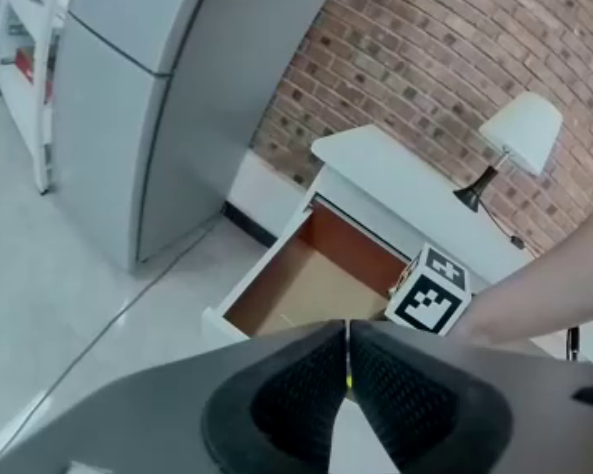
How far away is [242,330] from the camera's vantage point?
1.437 feet

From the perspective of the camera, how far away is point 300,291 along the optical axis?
0.514 m

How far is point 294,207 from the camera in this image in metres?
1.109

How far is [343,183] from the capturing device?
1.388 feet

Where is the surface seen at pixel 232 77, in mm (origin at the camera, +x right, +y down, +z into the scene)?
(-193, -433, 612)

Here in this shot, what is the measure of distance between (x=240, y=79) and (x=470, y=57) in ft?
2.527

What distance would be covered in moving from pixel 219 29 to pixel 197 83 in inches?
5.48

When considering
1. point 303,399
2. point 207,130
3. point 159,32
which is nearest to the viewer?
point 303,399

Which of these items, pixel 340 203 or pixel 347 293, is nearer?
pixel 340 203

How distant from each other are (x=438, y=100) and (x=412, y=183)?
0.480 m

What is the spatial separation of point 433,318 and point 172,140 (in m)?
0.681

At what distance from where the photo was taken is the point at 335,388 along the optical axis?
0.103 meters

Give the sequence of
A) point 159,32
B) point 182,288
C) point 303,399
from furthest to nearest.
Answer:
point 182,288 → point 159,32 → point 303,399

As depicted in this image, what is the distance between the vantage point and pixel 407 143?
82.2cm

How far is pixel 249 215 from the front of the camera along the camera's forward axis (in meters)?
1.206

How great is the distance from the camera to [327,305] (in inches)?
20.38

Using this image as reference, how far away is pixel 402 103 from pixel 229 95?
1.941ft

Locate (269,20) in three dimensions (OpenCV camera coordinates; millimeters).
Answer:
(-98, -576, 535)

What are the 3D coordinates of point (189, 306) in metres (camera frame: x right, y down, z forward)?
(-0.382, 0.252, 0.886)

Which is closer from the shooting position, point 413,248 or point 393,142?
point 413,248

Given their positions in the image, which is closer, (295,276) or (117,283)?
(295,276)

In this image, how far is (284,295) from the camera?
0.497 metres

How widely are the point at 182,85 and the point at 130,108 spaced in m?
0.125
